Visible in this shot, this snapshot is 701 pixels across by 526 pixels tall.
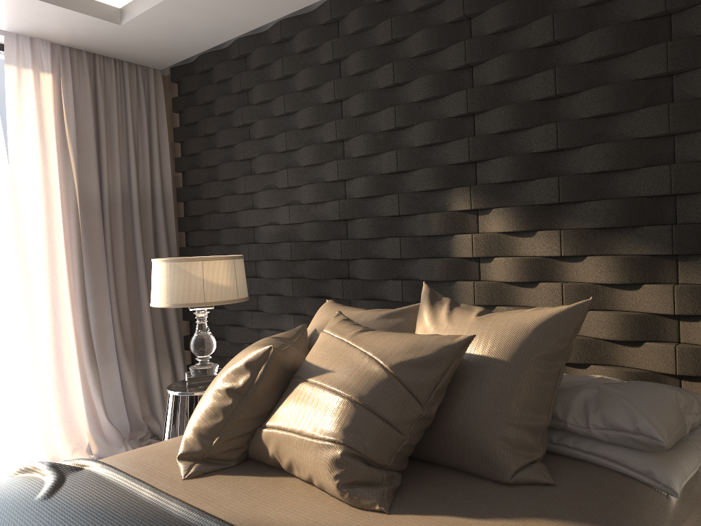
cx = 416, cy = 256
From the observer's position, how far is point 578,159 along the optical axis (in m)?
2.21

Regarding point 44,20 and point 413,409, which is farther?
point 44,20

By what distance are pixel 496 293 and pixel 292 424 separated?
1.09m

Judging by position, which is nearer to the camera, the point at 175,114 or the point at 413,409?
the point at 413,409

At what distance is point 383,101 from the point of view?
9.24 ft

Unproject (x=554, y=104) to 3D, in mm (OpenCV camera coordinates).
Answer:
(520, -576, 2275)

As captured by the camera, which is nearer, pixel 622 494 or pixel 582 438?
pixel 622 494

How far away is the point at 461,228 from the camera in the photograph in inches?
101

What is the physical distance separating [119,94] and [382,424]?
3.27 metres

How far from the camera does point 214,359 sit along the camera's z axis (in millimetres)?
3879

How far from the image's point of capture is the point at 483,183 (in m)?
2.50

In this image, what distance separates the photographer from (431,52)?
262 cm

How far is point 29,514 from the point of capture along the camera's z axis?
1499 mm

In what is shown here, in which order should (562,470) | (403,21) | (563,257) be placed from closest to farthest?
(562,470), (563,257), (403,21)

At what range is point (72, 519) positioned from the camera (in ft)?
4.78

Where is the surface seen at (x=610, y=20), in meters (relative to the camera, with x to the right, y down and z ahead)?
(0.68, -0.83, 2.12)

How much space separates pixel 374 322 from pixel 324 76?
4.98ft

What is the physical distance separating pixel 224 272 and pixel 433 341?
1553 mm

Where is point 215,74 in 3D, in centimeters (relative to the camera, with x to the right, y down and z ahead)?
(-122, -111, 368)

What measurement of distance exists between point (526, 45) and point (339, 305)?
49.2 inches

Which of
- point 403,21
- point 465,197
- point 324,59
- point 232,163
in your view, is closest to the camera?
point 465,197

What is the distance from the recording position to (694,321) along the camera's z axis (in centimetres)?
198

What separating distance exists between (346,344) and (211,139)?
2.53 m
